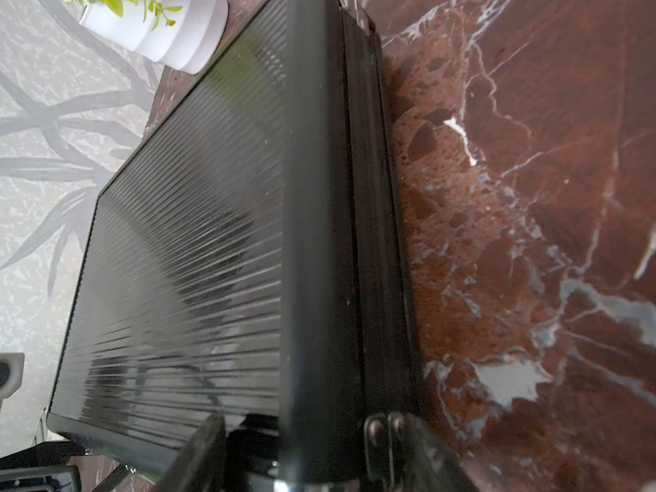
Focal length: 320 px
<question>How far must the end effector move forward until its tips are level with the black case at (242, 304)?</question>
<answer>3.4 cm</answer>
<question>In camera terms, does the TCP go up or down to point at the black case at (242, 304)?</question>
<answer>Up</answer>
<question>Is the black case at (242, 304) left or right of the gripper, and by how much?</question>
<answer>2.6 cm left</answer>
